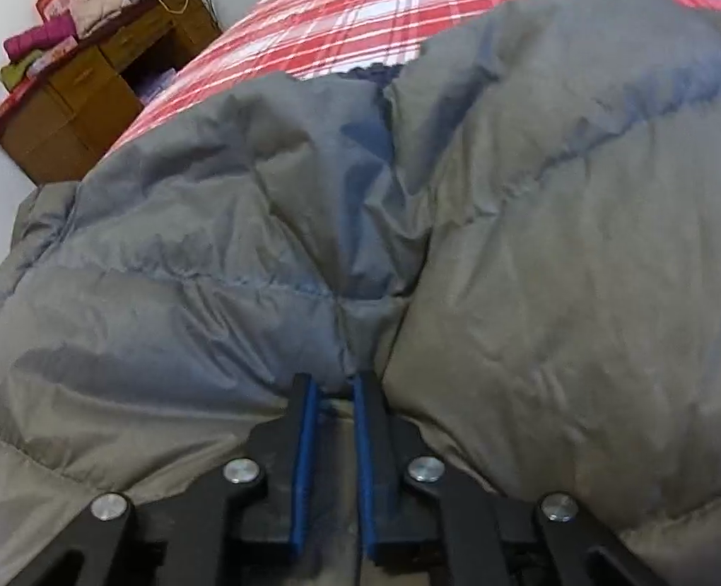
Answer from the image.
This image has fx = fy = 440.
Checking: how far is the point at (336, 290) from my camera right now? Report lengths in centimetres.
around 13 centimetres
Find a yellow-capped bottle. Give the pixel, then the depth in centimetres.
can't see any yellow-capped bottle
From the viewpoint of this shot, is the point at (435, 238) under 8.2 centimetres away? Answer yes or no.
no
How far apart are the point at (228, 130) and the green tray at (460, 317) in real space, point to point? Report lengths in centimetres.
not in the image
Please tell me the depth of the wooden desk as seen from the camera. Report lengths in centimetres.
around 119 centimetres
